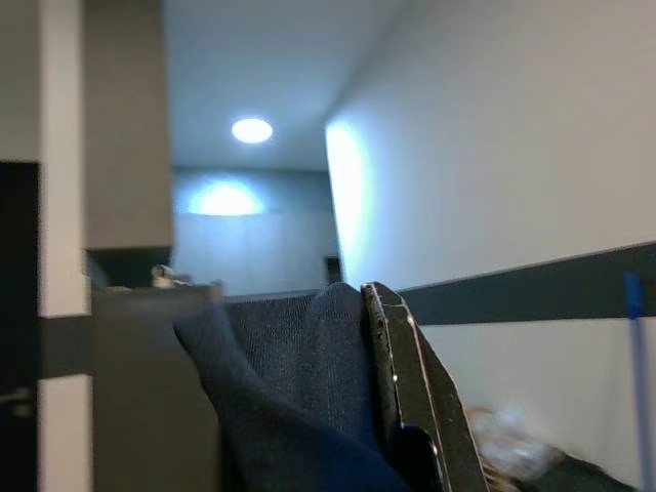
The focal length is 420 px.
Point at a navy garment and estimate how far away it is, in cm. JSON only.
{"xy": [285, 366], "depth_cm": 8.3}
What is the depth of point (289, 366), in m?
0.083
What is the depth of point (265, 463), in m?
0.066
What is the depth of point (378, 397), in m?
0.076
